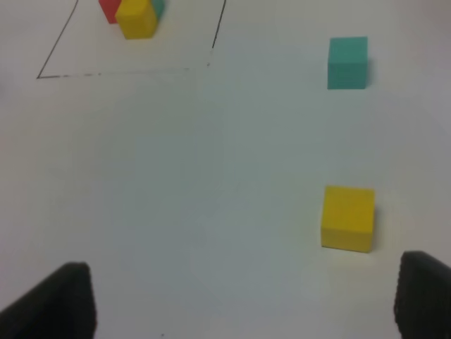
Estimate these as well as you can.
In this image, the teal block @ (347, 63) sits on the gripper's right.
The axial distance from the jaws to the teal block @ (347, 63) is 35.5 cm.
Relative to my fingers, the yellow block @ (349, 218) is on my right.
